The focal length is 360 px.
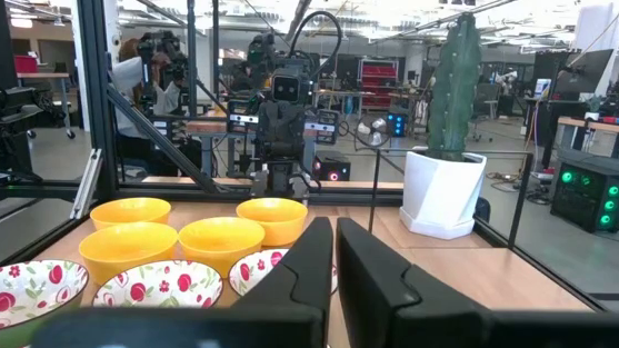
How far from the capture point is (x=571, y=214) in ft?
10.450

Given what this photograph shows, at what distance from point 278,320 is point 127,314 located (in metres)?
0.015

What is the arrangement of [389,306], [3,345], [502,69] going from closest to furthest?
[389,306] < [3,345] < [502,69]

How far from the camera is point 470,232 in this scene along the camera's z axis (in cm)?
70.0

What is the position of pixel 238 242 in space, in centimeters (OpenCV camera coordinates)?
(-11.5, 11.1, 58.4)

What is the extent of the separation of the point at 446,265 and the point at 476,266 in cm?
4.6

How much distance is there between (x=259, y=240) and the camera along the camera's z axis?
0.529 m

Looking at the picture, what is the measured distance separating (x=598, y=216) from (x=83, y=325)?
12.388ft

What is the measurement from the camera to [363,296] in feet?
0.254

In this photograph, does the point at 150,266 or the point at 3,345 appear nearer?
the point at 3,345

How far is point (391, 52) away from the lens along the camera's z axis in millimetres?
4511

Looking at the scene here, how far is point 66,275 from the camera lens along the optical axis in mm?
426

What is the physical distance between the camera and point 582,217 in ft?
10.112

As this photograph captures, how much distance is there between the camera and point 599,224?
9.836 feet

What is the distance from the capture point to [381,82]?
14.426 feet

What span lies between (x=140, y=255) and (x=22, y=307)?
164mm

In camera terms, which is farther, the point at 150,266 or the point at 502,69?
the point at 502,69

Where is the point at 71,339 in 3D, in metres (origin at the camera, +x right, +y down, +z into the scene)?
(-0.024, 0.017, 0.035)

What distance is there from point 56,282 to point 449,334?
1.675 ft

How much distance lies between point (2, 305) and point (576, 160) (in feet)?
12.697

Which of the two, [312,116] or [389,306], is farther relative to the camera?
[312,116]

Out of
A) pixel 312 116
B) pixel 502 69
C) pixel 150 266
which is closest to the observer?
pixel 150 266

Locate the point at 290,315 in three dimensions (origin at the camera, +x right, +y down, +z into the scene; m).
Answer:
(-0.002, 0.014, 0.035)
